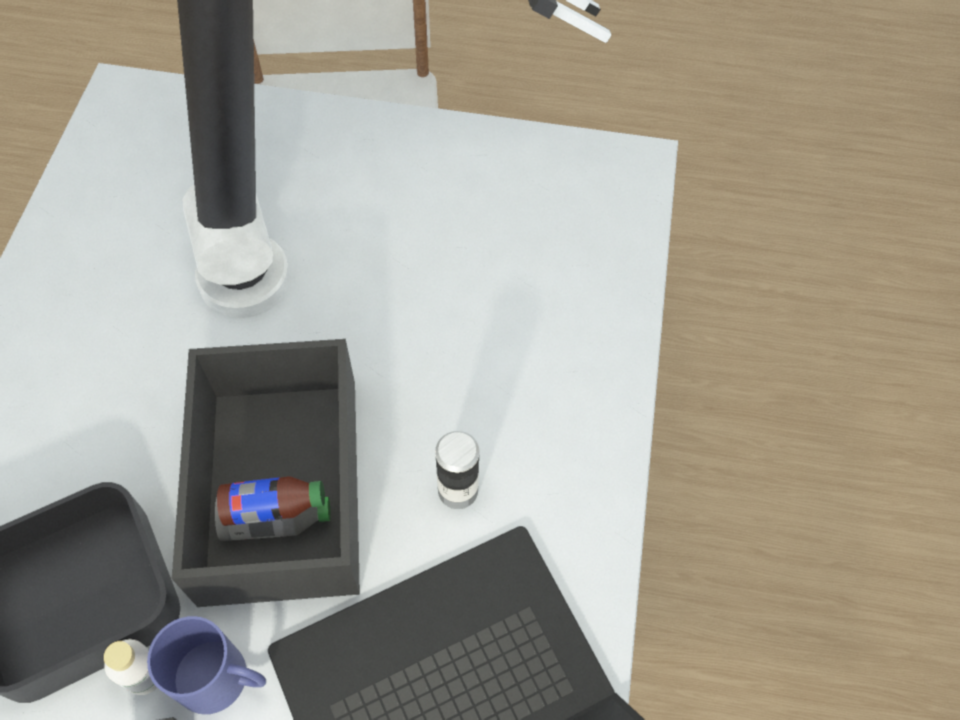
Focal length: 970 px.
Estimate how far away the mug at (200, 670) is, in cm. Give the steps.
Actual size ≈ 12.1 cm
Opposite edges: (162, 630), (231, 704)
Apparent size = √((231 - 162)² + (704 - 630)²) = 101 px
Distance = focal length × actual size / apparent size = 970 × 12.1 / 101 = 116.2 cm
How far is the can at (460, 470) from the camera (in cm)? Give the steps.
Actual size ≈ 5.0 cm
Opposite edges: (436, 470), (478, 470)
Apparent size = 478 - 436 = 42 px
Distance = focal length × actual size / apparent size = 970 × 5.0 / 42 = 115.5 cm
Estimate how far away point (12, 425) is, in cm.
131.0
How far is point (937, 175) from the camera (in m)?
2.706
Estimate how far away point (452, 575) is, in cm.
120.4
